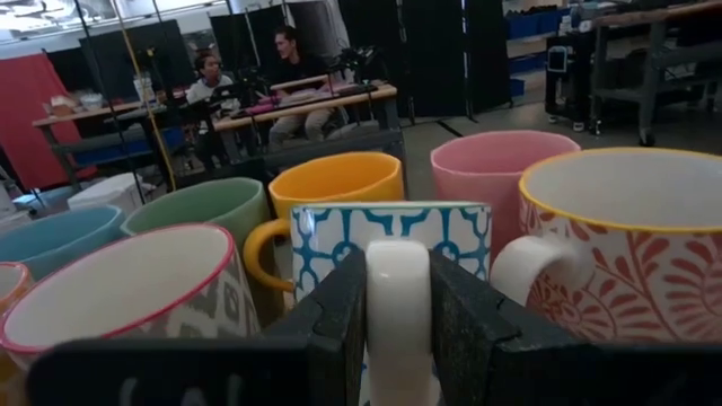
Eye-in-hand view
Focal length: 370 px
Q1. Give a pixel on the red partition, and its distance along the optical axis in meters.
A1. (x=25, y=104), 3.691 m

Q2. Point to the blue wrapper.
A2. I can't answer that: there isn't a blue wrapper in the photo.

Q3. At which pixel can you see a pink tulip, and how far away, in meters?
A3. I'd need a view that shows the pink tulip, and this one doesn't.

